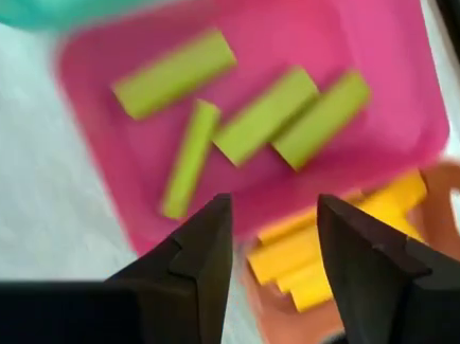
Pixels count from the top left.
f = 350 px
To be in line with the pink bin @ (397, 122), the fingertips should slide 3.8 inches to the right.
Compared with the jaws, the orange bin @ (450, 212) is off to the right.
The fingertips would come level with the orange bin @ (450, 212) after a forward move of 4.5 inches.
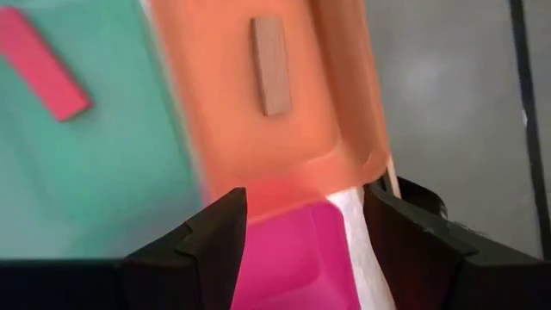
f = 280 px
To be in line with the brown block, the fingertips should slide 0.5 inches to the left.
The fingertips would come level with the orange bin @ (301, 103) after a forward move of 6.2 inches.
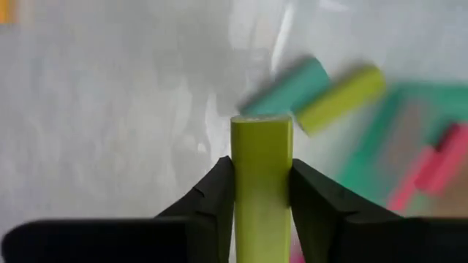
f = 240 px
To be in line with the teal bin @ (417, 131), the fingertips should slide 6.7 inches to the right.
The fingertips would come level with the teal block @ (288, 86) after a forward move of 3.8 inches.
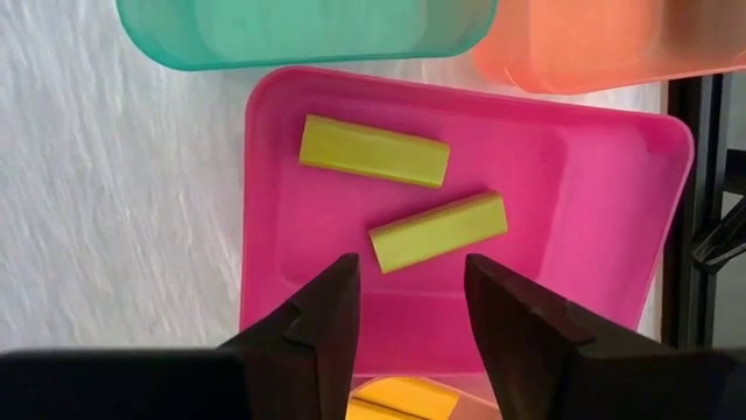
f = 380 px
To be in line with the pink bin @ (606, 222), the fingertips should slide 4.6 inches to the right.
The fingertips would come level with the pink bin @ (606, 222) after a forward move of 3.7 inches.
